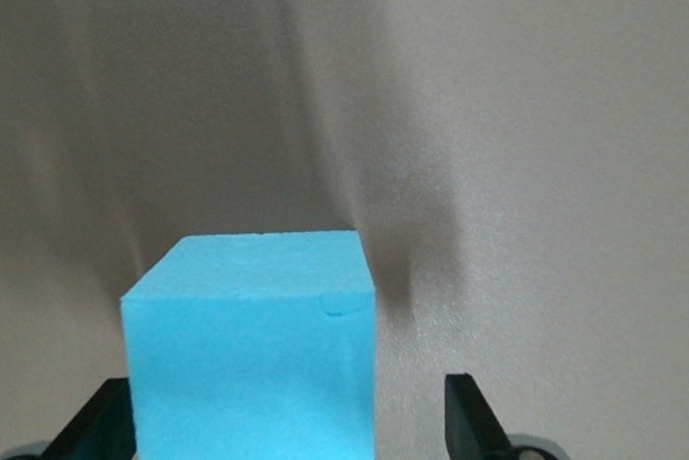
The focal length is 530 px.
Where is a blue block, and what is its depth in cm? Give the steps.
Pixel: (248, 327)
Edges: (130, 373), (373, 373)
Size in pixels = 373 - 130 = 243 px
True size ≈ 5.4 cm
Distance = focal length · true size / size in pixels = 530 · 5.4 / 243 = 11.8 cm
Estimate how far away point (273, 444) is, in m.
0.120
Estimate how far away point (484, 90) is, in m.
0.170
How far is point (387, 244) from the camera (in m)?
0.178
